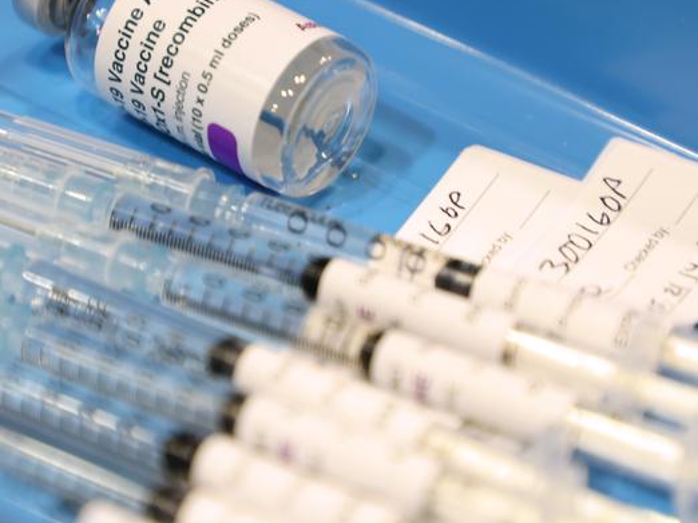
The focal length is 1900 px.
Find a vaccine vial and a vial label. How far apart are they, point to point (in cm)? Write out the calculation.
Vaccine vial: at (203, 59), depth ≈ 26.4 cm
Vial label: at (197, 56), depth ≈ 26.4 cm
Offset in the image plane ≈ 0.1 cm
Depth offset = 26.4 − 26.4 = 0.0 cm
Total distance = √(offset in the image plane² + depth offset²) = √(0.1² + 0.0²) = 0.1 cm
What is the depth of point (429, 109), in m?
0.291
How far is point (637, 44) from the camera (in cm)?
28.3
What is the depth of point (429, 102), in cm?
29.2
